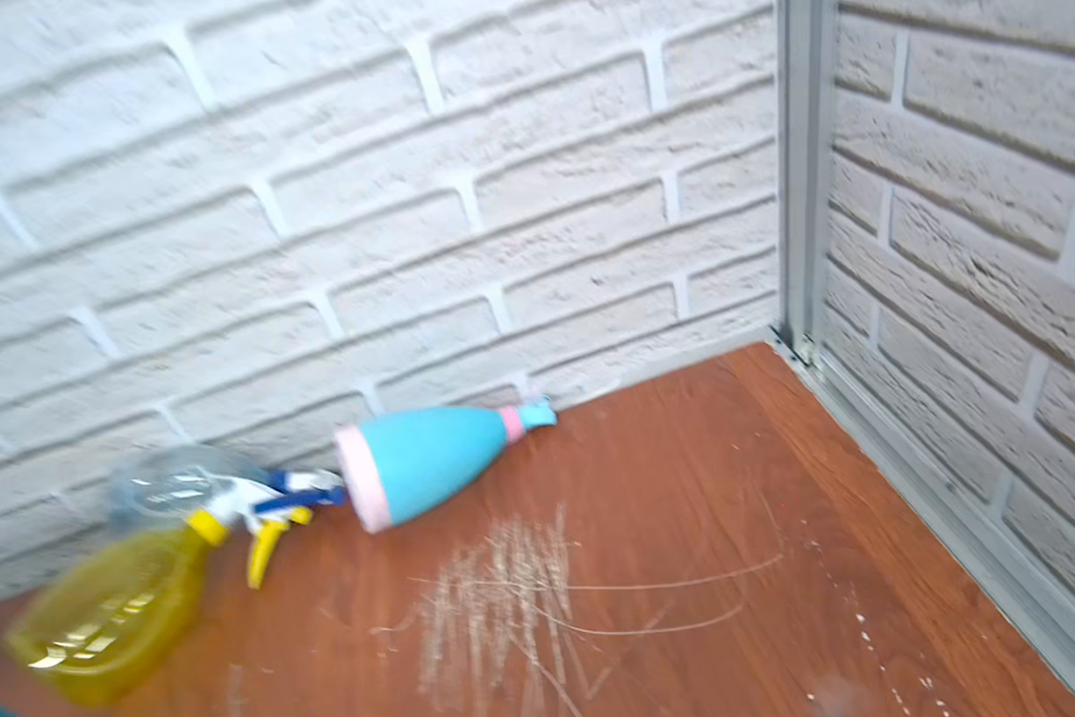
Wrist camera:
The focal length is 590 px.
To reach the light-blue container at (416, 455), the yellow container at (106, 623) would have to move horizontally in the image, toward the right.
Sliding the yellow container at (106, 623) over to the light-blue container at (416, 455) would move it in the image in this vertical direction: up.
